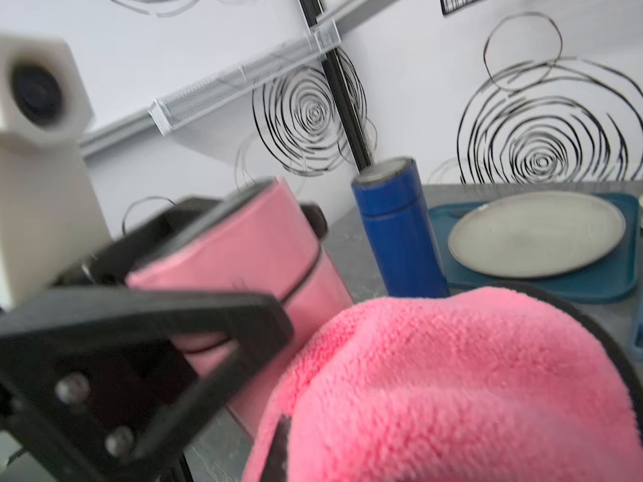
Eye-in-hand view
distance between point <553, 133> and point <446, 424> (centimetres) ... 69.9
point <351, 315> vs point <553, 133> nearer camera ... point <351, 315>
point <410, 373> camera depth (centimetres) ... 7.6
depth at point <446, 424> (centimetres) ... 6.5
farther from camera (point <300, 440> vs point <635, 97>) ... point <635, 97>
measured depth of point <258, 95> (centimetres) ... 76.2
